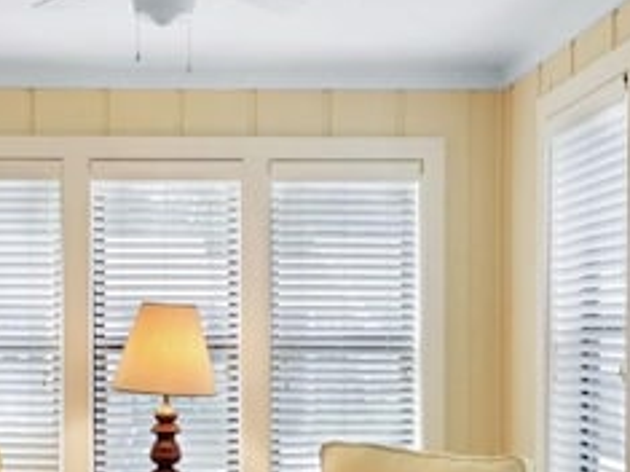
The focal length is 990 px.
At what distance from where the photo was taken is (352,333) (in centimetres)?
432

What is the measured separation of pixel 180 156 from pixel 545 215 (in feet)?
4.83

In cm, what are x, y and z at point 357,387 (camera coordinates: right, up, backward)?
(17, -65, -431)

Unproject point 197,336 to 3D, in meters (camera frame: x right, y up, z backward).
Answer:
(-0.44, -0.38, -3.67)

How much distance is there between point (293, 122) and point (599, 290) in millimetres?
1483

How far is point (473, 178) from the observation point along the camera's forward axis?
446 cm

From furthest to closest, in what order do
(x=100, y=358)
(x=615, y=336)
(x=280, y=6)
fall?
(x=100, y=358), (x=615, y=336), (x=280, y=6)

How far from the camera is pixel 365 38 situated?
12.9 ft

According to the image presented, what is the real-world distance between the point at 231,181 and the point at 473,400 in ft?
4.60

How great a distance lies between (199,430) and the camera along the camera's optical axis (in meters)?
4.15

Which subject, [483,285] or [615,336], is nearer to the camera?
[615,336]

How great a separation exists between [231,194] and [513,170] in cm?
118

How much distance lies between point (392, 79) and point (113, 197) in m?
1.30

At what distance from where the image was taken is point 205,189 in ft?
13.9

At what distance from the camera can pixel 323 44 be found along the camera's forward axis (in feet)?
13.0

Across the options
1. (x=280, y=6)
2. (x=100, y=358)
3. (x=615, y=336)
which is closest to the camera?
(x=280, y=6)

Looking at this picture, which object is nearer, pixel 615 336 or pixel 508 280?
pixel 615 336

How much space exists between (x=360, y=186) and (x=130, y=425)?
1.42 metres

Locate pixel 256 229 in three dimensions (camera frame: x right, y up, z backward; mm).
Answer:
(-259, 26, -4240)

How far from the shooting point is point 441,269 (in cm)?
437

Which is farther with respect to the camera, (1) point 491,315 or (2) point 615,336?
(1) point 491,315

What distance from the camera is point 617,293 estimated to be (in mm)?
3386

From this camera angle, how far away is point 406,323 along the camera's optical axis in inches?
172
